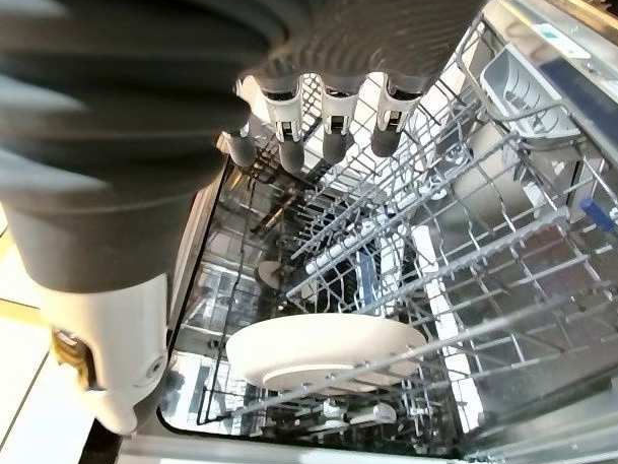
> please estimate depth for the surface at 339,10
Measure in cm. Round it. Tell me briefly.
7cm or so.
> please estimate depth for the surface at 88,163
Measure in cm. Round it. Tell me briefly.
5cm or so.
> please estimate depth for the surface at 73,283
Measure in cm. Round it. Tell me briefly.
6cm or so.
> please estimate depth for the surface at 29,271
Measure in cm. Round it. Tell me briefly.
6cm or so.
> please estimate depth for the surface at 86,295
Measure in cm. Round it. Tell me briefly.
6cm or so.
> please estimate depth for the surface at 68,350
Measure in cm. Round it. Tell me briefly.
7cm or so.
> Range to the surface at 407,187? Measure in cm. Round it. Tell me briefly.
Depth: 44cm.
